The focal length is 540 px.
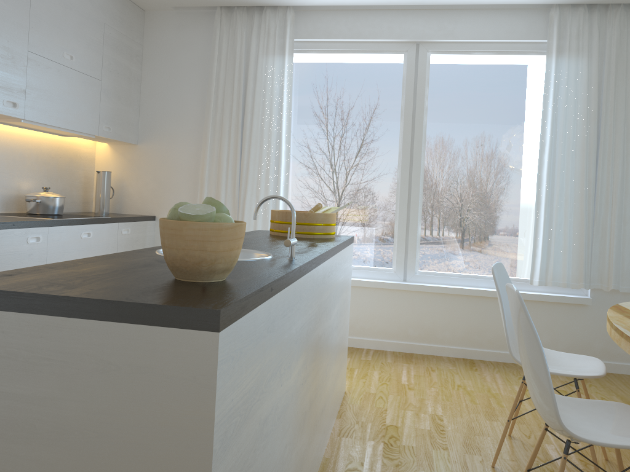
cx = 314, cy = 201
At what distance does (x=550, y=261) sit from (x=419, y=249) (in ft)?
3.17

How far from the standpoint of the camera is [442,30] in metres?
4.25

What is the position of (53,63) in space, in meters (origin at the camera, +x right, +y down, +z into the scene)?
(-1.70, -0.90, 3.53)

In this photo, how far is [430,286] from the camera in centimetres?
420

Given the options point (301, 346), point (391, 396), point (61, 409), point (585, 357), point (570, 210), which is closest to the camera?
point (61, 409)

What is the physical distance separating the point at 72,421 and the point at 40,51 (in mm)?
3032

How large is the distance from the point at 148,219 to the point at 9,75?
1.67m

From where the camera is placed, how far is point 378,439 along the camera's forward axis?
2.67m

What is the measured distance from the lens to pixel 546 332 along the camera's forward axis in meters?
4.11

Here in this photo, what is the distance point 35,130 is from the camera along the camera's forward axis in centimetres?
380

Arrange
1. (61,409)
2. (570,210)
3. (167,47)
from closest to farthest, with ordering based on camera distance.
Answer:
1. (61,409)
2. (570,210)
3. (167,47)

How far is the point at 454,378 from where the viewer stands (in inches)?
145

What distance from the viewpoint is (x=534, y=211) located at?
4.22m

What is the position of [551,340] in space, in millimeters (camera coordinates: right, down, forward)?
(1781, 1044, 4100)

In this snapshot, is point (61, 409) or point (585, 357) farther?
point (585, 357)

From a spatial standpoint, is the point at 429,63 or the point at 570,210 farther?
the point at 429,63

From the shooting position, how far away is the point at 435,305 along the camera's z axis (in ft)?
13.9

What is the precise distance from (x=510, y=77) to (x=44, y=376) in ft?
13.2

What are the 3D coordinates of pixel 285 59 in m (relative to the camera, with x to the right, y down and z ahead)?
(-0.24, -1.15, 4.39)

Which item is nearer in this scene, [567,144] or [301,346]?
[301,346]

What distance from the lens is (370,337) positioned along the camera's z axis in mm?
4329

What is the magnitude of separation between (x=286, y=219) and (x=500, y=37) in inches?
94.7

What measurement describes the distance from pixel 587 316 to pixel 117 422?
154 inches
